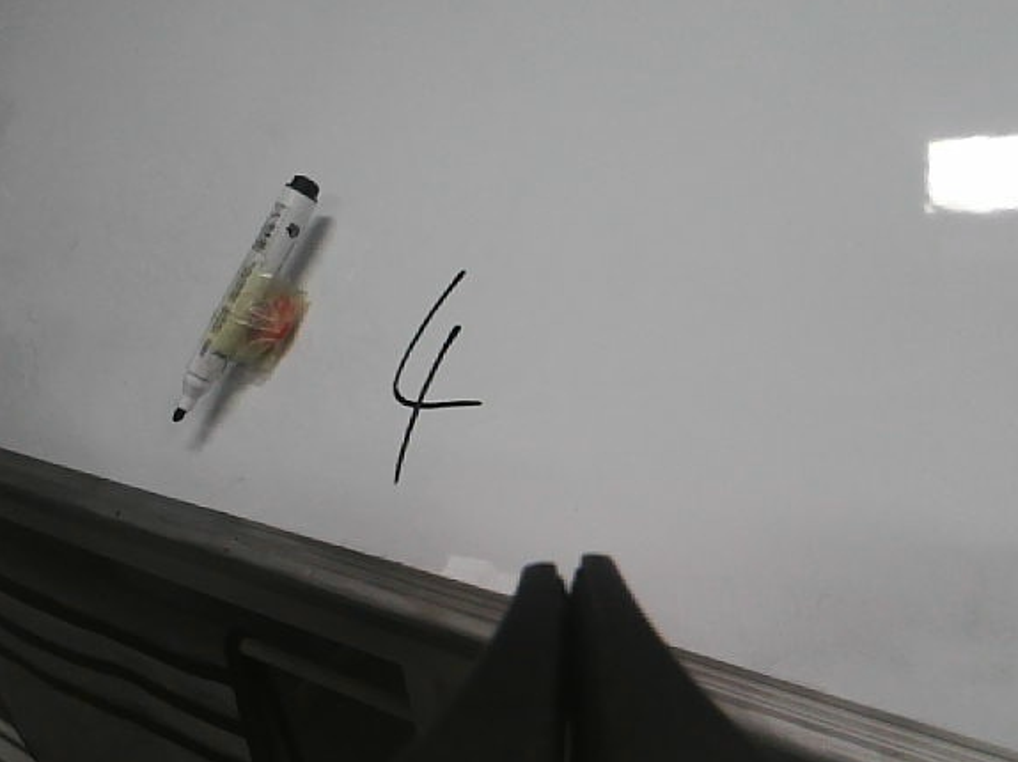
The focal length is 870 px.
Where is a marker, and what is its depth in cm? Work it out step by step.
Position in the image: (289, 215)
Endpoints: (178, 420), (309, 181)
Apparent size = √((309 - 178)² + (420 - 181)²) = 273 px
True size ≈ 13.8 cm
Distance from the camera = focal length · true size / apparent size = 870 · 13.8 / 273 = 44.0 cm
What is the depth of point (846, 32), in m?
0.322
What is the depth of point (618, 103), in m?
0.371
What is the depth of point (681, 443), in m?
0.308
